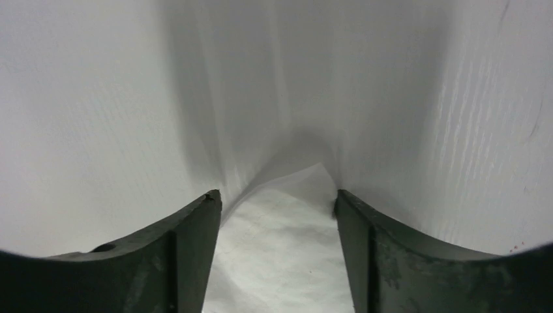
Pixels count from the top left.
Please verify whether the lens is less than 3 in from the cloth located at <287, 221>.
No.
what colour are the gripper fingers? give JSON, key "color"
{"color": "black"}
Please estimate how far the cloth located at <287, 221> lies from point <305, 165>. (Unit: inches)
1.5 in.
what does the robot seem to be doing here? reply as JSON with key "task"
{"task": "grasping or handling a piece of cloth"}
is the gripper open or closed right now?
partly open
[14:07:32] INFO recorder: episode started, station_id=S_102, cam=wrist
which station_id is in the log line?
S_102
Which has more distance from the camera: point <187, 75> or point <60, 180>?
Point <60, 180>.
